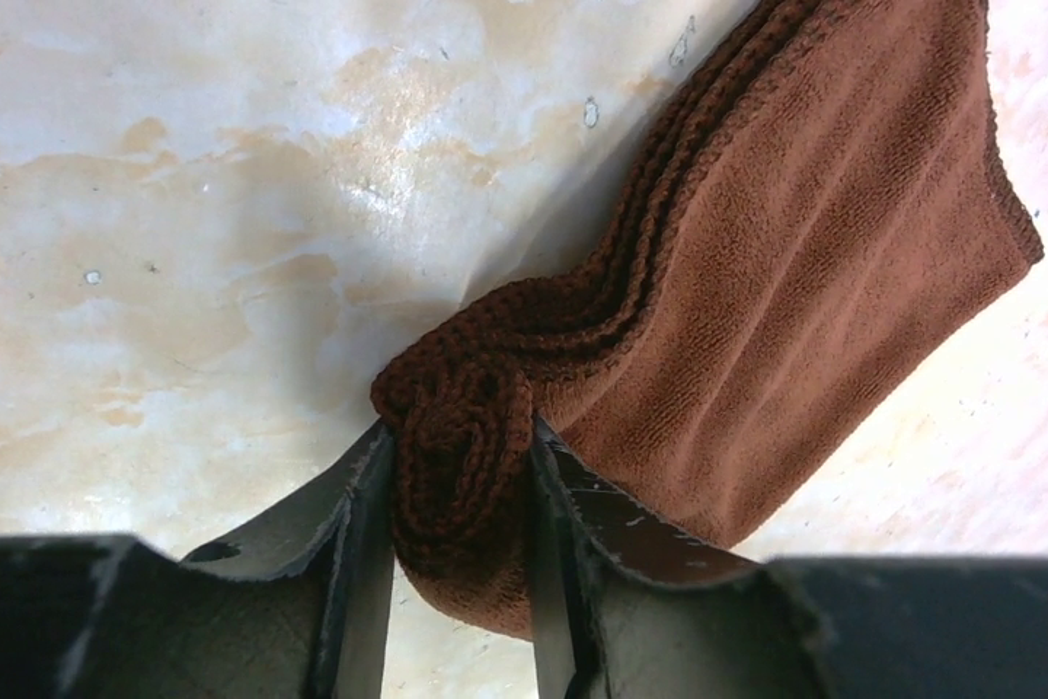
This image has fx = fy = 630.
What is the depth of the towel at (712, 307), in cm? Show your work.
True size ≈ 18.8 cm
Edges: (416, 586), (984, 53)
Apparent size = √((984 − 416)² + (586 − 53)²) = 779 px
Distance from the camera = focal length × true size / apparent size = 630 × 18.8 / 779 = 15.2 cm
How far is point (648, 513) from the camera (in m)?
0.091
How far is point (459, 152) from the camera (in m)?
0.125
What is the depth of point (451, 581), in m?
0.136
